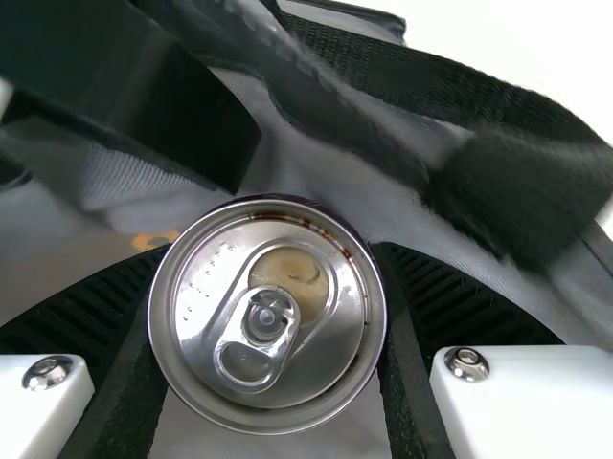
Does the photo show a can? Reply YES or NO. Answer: YES
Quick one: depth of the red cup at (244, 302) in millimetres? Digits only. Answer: no red cup visible
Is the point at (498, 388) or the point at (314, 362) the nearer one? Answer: point at (498, 388)
